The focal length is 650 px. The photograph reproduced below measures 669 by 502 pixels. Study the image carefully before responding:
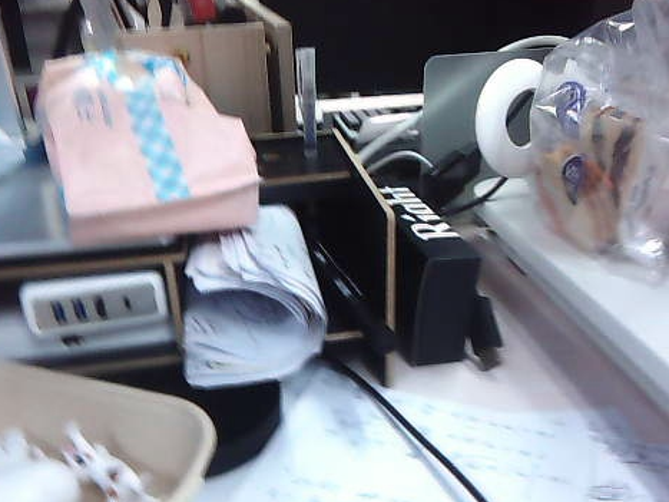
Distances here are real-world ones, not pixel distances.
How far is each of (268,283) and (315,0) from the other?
0.560 metres

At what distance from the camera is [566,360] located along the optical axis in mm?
456

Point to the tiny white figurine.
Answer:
[103,472]

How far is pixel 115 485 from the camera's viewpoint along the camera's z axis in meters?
0.308

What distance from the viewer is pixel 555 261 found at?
46.6 centimetres

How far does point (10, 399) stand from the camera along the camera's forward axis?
1.201 ft

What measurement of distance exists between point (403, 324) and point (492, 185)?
8.26 inches

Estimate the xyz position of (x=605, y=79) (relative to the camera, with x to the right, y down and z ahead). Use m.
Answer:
(0.180, -0.114, 0.448)

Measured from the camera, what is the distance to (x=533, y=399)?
41.6 centimetres

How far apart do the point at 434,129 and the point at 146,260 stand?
1.167 ft

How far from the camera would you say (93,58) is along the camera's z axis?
0.427m

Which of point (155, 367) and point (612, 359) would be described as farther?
point (612, 359)

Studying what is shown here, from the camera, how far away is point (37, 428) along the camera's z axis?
0.364 m

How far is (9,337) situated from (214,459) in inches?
5.77

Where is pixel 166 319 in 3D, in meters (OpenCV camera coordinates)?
(-0.100, 0.041, 0.385)

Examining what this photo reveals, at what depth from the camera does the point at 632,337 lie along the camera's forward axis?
382mm

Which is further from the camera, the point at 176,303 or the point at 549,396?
the point at 549,396

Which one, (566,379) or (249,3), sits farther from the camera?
(249,3)
